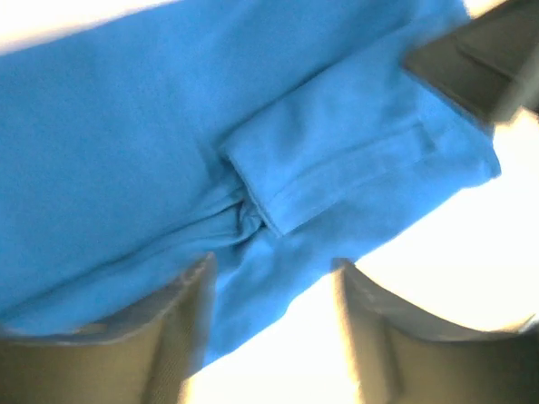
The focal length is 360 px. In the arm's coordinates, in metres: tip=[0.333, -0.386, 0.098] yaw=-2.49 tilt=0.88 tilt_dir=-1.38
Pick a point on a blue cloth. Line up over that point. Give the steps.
Blue cloth: at (260, 133)
Where the gripper would land: (214, 236)
Offset right in the picture ≈ 0.031 m
Offset up in the picture ≈ 0.063 m
Picture right, in the arm's axes = (cos(yaw), sin(yaw)) = (cos(-2.49), sin(-2.49)) = (-0.795, -0.606)
Picture up, in the arm's axes = (-sin(yaw), cos(yaw)) = (0.606, -0.795)
Move = offset right × picture right + offset up × picture up = 0.031 × (-0.795, -0.606) + 0.063 × (0.606, -0.795) = (0.014, -0.069) m
Target = tip + move = (0.333, -0.386) + (0.014, -0.069) = (0.347, -0.455) m
Length of the move = √(0.014² + (-0.069)²) = 0.070 m
Lined up before the move (within 0.02 m)? 0.070 ≥ 0.02, so no
